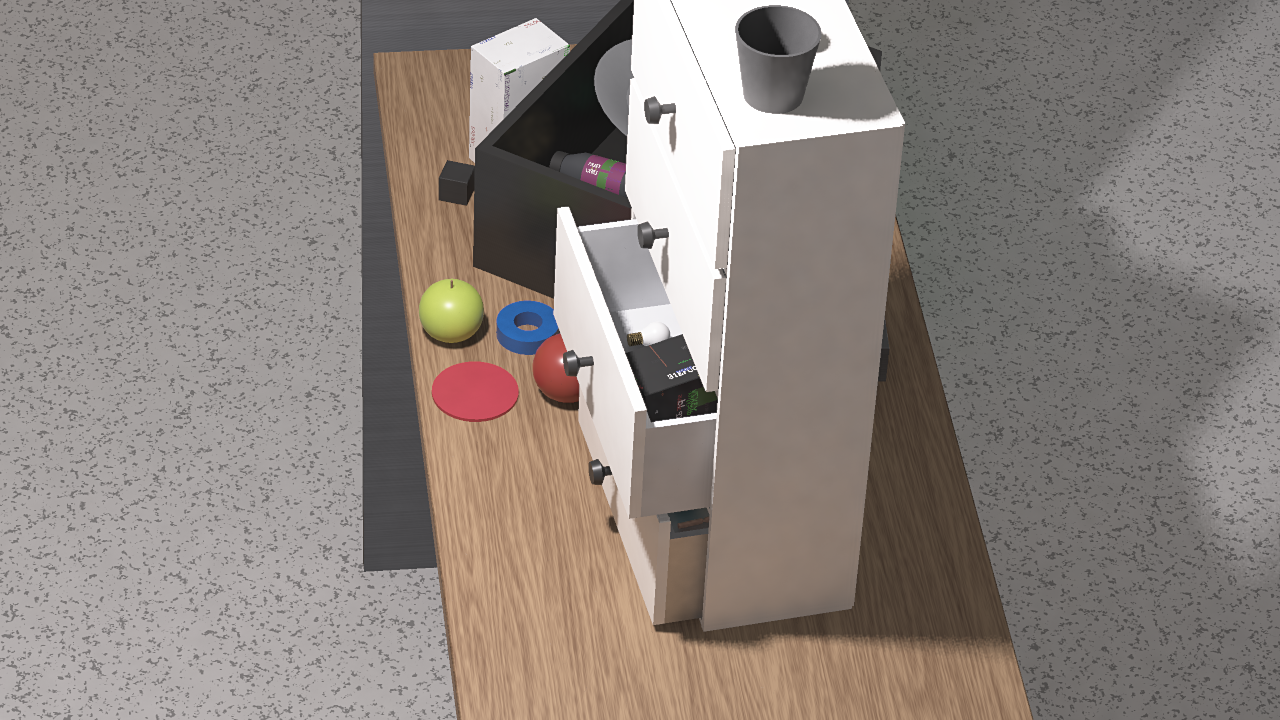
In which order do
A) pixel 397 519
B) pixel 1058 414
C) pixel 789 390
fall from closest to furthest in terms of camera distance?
pixel 789 390 → pixel 397 519 → pixel 1058 414

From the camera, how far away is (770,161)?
3.814 meters

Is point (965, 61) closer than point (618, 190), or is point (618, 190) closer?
point (618, 190)

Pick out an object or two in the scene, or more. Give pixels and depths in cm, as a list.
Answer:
- cube (456, 183): 469.2 cm

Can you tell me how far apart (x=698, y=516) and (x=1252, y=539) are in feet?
5.147

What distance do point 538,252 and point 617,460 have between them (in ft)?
1.690

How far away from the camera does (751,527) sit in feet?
13.539

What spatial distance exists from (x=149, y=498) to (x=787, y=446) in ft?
5.863

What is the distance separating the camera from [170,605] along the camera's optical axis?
549.5 cm

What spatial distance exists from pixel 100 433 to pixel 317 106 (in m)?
0.801

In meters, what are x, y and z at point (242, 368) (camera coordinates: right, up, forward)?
(-0.566, -0.012, 5.859)

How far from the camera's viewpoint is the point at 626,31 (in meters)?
4.749

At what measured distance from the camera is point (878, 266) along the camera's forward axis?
3.936 m

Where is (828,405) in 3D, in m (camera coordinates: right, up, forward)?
(0.185, -0.045, 4.042)

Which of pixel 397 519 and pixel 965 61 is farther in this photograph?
pixel 965 61

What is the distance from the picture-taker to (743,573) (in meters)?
4.168

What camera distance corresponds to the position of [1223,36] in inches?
258.04

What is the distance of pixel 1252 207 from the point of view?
6.230 meters
